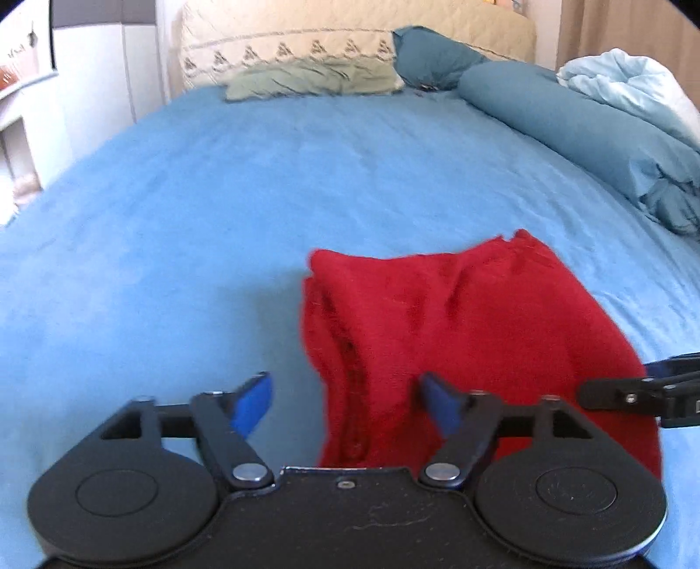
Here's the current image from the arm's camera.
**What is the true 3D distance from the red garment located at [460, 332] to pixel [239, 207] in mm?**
around 283 millimeters

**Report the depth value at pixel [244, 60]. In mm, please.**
around 1133 millimeters

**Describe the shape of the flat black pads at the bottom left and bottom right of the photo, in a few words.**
Round, like discs

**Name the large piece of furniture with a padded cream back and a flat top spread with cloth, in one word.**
Bed

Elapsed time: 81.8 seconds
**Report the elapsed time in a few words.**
81.8 seconds

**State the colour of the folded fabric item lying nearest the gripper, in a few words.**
Bright red

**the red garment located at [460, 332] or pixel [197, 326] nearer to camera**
the red garment located at [460, 332]

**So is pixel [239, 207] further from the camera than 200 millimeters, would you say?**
yep

